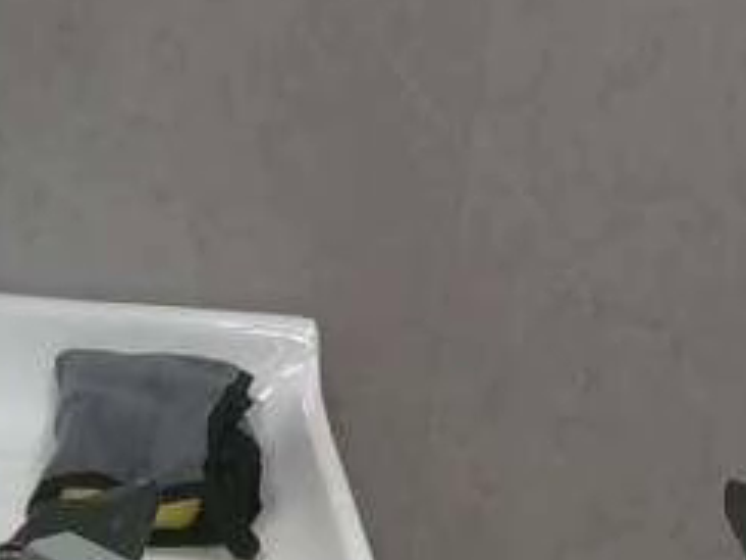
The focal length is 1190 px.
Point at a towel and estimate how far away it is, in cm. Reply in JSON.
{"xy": [151, 448], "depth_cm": 58.3}
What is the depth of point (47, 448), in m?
0.655
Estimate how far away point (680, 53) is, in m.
0.759
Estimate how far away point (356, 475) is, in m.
0.792
